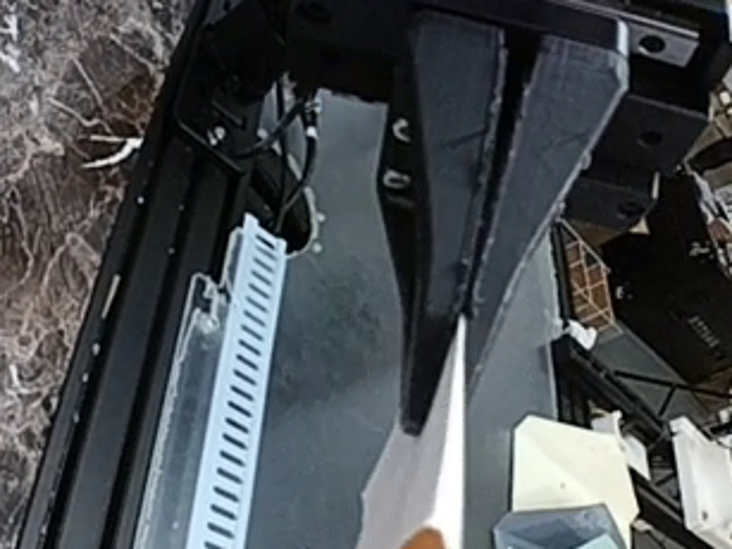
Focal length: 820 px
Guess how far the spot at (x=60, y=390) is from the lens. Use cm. 38.1 centimetres.
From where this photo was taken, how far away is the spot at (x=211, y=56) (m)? 0.568 metres.
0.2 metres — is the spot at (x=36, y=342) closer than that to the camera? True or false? False.
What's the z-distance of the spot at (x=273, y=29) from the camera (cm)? 54.0 centimetres.
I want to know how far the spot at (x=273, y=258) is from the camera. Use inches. 21.6 inches.
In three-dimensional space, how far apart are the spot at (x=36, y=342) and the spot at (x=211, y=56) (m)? 0.275 metres.
